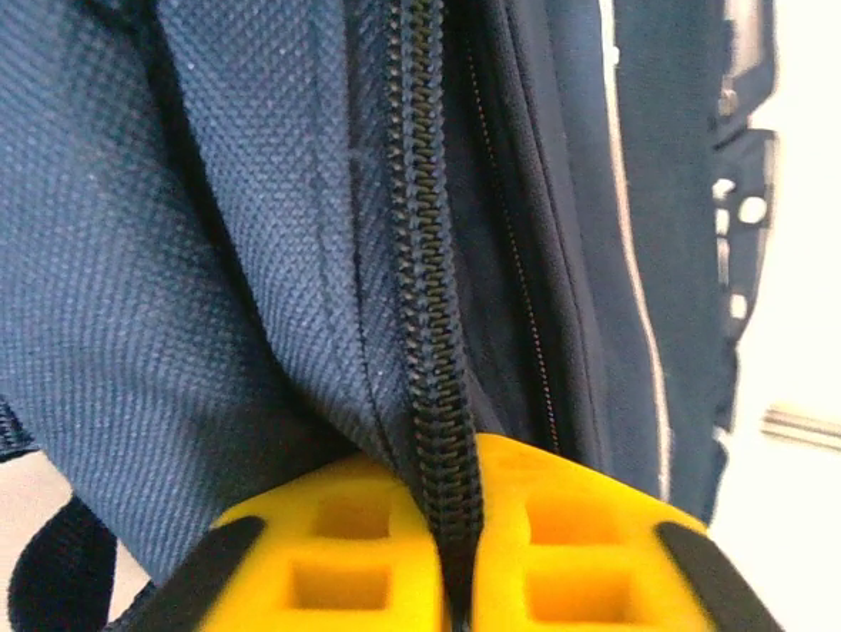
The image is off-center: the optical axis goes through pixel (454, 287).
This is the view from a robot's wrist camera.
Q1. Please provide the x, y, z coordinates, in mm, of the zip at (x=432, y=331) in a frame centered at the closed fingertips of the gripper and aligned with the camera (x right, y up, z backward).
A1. (-3, 25, 33)

